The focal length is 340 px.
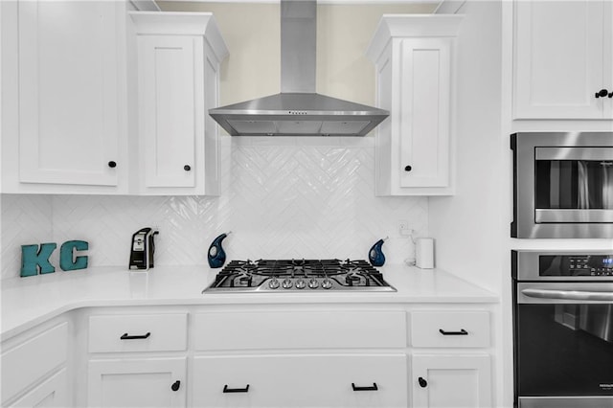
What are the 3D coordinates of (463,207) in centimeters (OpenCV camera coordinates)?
(83, 2, 181)

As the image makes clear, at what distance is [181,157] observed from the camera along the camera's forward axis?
1864 millimetres

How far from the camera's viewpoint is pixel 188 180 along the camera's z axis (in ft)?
6.14

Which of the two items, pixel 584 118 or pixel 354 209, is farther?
pixel 354 209

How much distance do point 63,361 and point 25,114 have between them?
1.06 metres

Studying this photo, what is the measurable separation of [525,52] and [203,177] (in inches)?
64.6

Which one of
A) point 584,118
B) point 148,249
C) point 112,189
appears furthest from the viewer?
point 148,249

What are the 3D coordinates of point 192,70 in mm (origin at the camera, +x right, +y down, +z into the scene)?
(-622, -733, 1859)

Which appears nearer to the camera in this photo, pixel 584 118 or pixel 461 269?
pixel 584 118

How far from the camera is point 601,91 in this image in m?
1.40

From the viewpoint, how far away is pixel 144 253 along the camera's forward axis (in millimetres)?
2072

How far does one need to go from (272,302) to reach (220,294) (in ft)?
0.78

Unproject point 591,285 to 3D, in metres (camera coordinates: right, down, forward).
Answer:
(1.19, 0.34, 1.41)

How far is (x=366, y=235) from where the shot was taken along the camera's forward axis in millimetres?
2268

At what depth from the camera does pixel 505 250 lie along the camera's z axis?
1463 mm

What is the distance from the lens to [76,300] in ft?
4.70

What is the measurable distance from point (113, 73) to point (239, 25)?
91cm

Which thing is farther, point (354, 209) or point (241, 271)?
point (354, 209)

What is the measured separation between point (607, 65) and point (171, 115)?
2.06 metres

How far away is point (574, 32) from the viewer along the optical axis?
1.43 m

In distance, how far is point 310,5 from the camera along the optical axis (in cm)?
196

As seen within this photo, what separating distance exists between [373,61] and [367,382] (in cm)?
190

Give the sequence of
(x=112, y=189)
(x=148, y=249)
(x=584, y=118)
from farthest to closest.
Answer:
1. (x=148, y=249)
2. (x=112, y=189)
3. (x=584, y=118)
